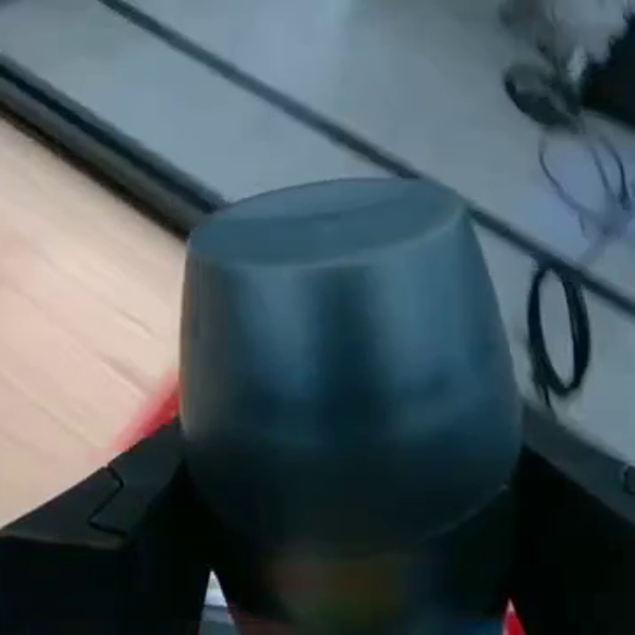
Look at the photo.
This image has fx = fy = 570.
Query: What's the move from fingertips to the dark grey small bottle at pixel (x=336, y=353), per gripper axis? (Unit: cm) Reply in plain English.
Result: Expressed in the hand's own frame, the displacement to the dark grey small bottle at pixel (x=336, y=353) is 0.5cm left, 2.9cm up and 3.4cm back.
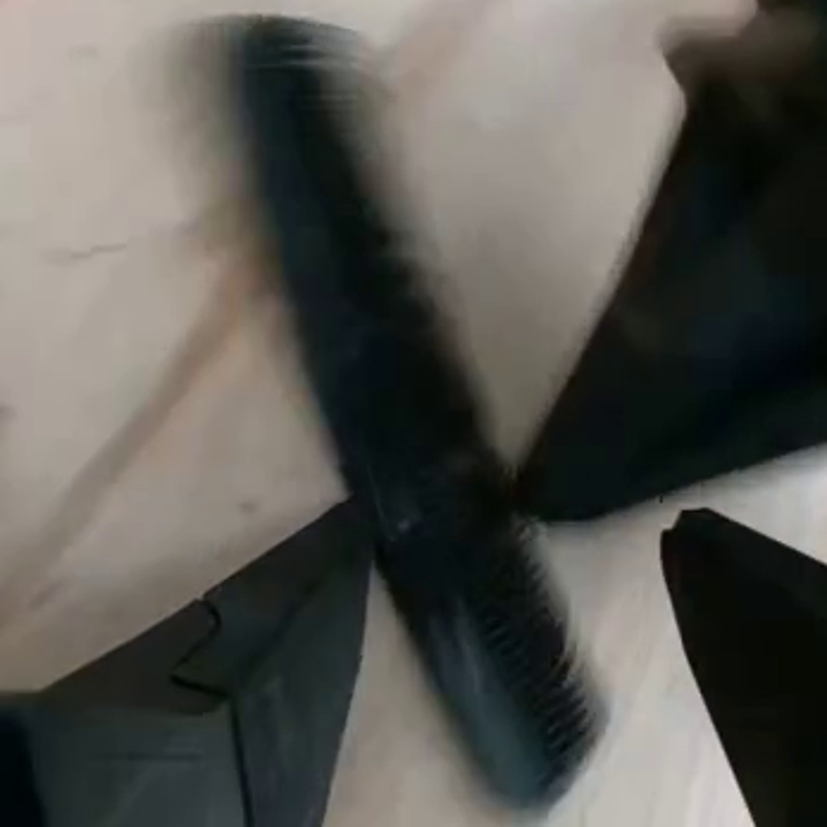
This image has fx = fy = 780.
Query: What's the move from fingertips to the comb at pixel (x=363, y=327), per gripper axis? (Unit: cm) Reply in plain English.
Result: Expressed in the hand's own frame, the displacement to the comb at pixel (x=363, y=327) is 2.2cm left, 2.6cm up and 1.5cm forward.
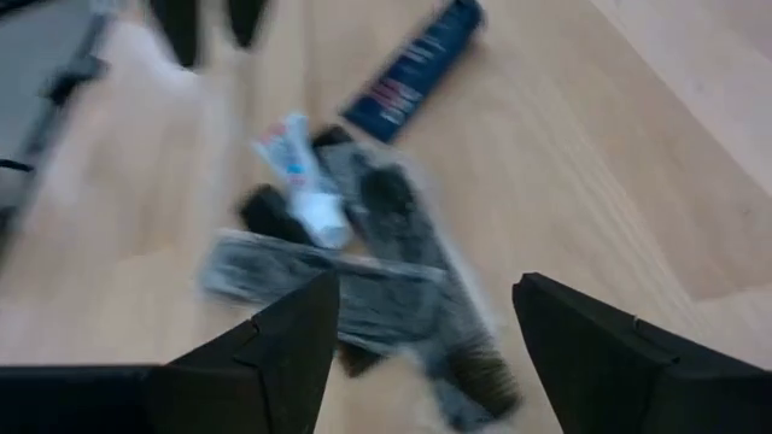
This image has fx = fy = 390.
Query: What's the move from fingertips to the white tube at pixel (x=299, y=180), per gripper axis? (Unit: cm) Reply in plain English.
Result: Expressed in the hand's own frame, the displacement to the white tube at pixel (x=299, y=180) is 5.7cm left, 0.3cm up and 10.4cm forward.
